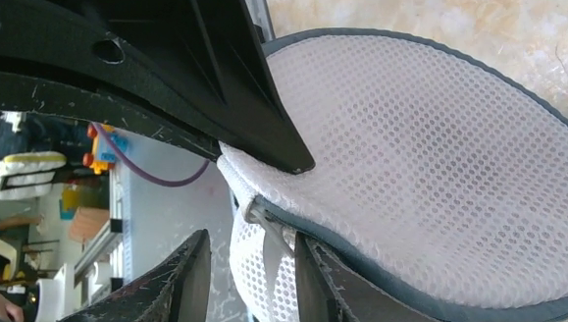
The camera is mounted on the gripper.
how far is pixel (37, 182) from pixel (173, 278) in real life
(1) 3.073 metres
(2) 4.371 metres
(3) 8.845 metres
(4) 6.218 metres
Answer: 1
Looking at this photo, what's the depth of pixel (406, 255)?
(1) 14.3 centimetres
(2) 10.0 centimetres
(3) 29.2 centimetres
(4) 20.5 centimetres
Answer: 1
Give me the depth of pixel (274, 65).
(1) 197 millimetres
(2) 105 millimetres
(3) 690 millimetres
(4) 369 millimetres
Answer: 1
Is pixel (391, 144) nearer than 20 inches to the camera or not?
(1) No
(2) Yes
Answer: 2
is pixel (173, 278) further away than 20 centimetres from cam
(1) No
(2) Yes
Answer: 1
